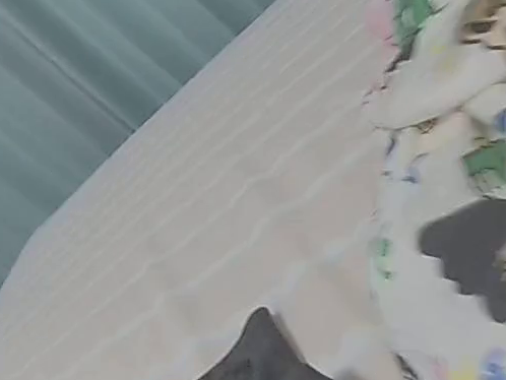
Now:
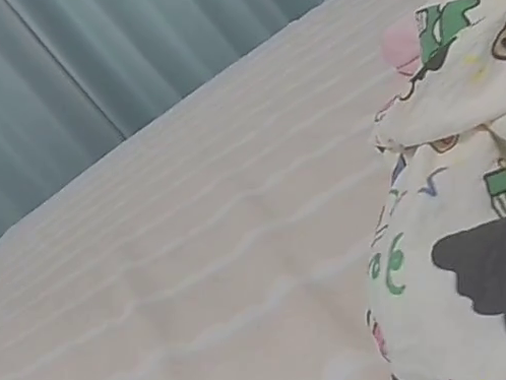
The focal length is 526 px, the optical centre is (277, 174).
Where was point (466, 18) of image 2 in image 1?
[431, 5]
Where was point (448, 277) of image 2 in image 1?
[432, 262]
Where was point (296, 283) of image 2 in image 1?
[309, 266]
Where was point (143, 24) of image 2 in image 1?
[137, 16]
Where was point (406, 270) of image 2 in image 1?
[394, 257]
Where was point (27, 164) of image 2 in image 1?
[44, 168]
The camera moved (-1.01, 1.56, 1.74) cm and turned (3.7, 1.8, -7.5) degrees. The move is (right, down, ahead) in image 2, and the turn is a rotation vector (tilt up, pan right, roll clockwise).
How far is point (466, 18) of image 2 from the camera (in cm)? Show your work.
Match in image 1: (431, 5)
Lens distortion: too large to triangulate
Estimated depth ≈ 22.1 cm
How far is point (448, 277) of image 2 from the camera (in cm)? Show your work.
Match in image 1: (432, 262)
Lens distortion: too large to triangulate
Estimated depth ≈ 15.0 cm
